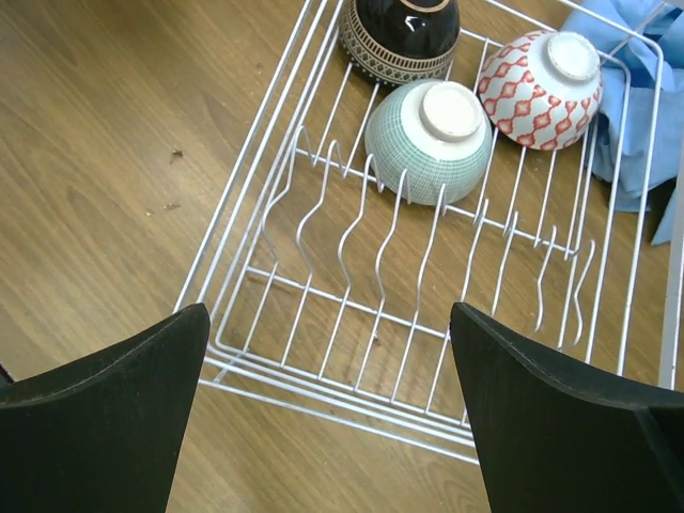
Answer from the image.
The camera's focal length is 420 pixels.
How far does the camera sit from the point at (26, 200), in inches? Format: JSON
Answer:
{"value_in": 12.7}
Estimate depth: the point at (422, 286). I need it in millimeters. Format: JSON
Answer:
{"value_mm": 370}
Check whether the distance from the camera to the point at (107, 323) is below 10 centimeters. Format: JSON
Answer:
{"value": false}
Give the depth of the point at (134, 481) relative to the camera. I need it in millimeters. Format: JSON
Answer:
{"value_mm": 97}
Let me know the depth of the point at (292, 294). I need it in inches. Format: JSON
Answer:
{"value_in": 13.6}
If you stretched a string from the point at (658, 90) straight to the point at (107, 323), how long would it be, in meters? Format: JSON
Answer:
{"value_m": 0.503}
